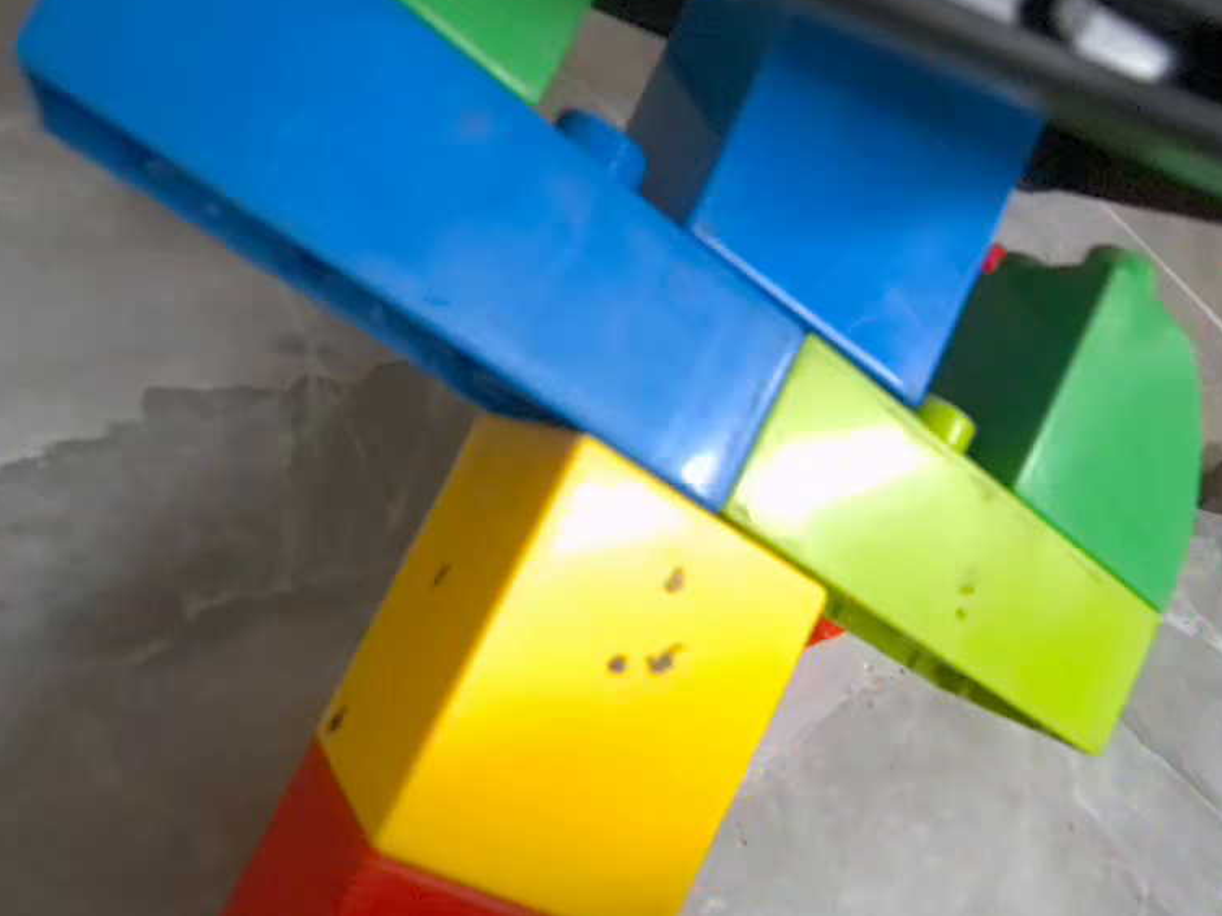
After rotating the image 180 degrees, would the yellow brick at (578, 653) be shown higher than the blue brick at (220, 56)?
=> yes
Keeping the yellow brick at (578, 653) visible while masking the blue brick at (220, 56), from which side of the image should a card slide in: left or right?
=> left
